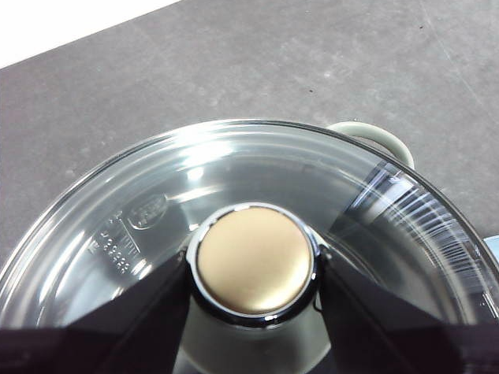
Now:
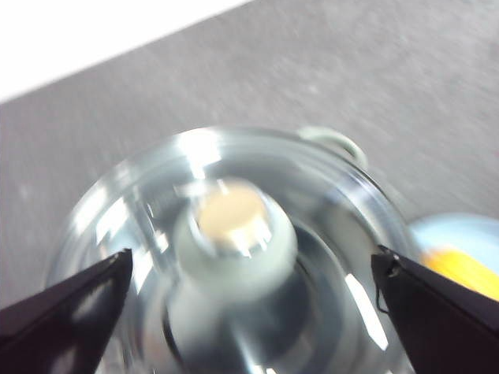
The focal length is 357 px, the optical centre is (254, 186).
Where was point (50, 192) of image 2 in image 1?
[18, 192]
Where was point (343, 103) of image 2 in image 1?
[362, 91]
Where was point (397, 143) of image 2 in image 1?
[427, 139]
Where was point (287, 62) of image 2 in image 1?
[297, 43]
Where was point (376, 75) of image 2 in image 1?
[399, 60]
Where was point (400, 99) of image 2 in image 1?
[428, 88]
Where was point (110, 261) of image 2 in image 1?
on the gripper
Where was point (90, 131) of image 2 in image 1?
[67, 120]
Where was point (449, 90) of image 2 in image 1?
[483, 79]
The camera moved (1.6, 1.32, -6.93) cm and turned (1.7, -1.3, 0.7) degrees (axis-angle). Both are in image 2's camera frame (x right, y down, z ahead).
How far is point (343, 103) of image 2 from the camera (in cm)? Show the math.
Same point in image 1: (362, 91)
Lens distortion: small
Without the rotation = (362, 91) rotated by (-1.7, 1.3, -0.7) degrees = (369, 100)
Parallax in x = 369 − 343 = 26 px
Pixels from centre = 369 − 254 = 115 px
Depth = (focal length × move right − pixels from centre × move ahead) / parallax = (357 × 1.6 − 115 × (-6.93)) / 26 = (571.2 − (-796.95)) / 26 = 1368.15 / 26 = 52.6 cm
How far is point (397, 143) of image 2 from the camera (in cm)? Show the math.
Same point in image 1: (427, 139)
Lens distortion: small
Without the rotation = (427, 139) rotated by (-1.7, 1.3, -0.7) degrees = (436, 147)
Parallax in x = 436 − 397 = 39 px
Pixels from centre = 436 − 254 = 182 px
Depth = (focal length × move right − pixels from centre × move ahead) / parallax = (357 × 1.6 − 182 × (-6.93)) / 39 = (571.2 − (-1261.26)) / 39 = 1832.46 / 39 = 47.0 cm
